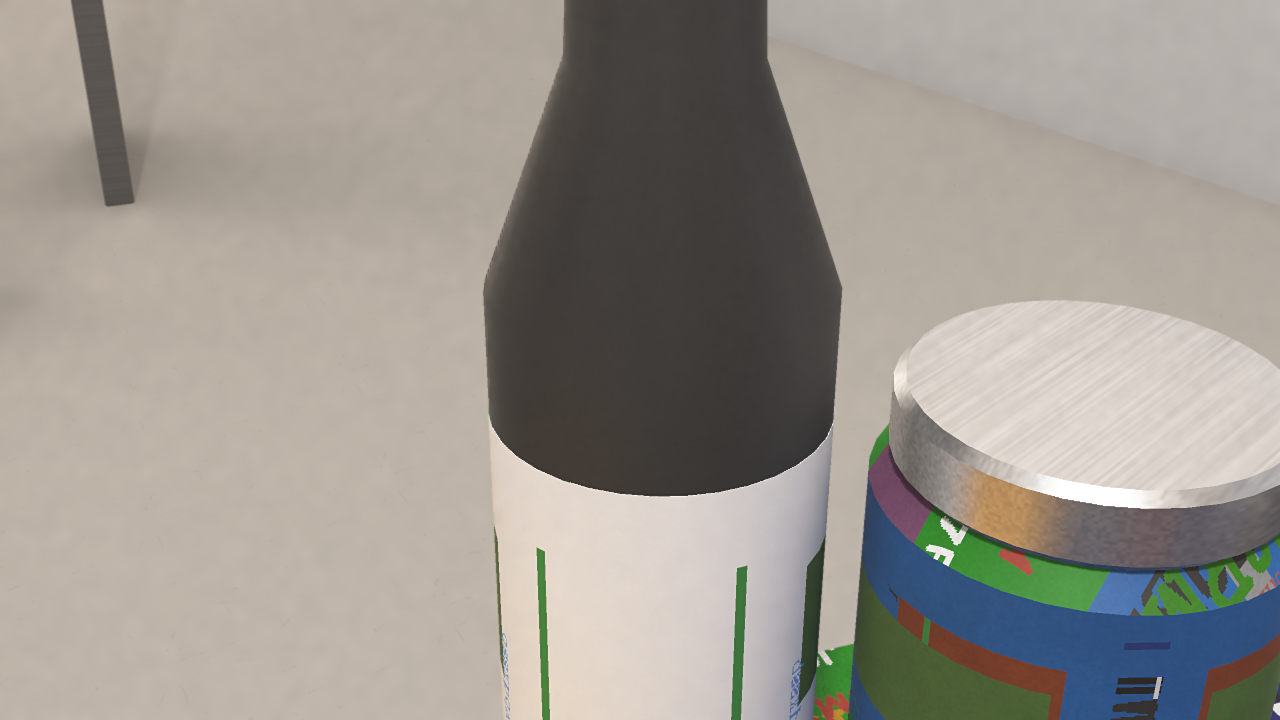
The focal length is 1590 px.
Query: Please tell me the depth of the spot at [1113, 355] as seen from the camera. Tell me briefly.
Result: 0.283 m or so.
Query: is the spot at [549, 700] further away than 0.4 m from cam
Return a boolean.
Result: False
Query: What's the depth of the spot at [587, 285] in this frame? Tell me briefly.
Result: 0.241 m or so.
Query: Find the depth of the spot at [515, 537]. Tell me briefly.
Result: Around 0.271 m.
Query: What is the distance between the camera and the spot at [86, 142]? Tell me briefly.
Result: Depth: 3.152 m.
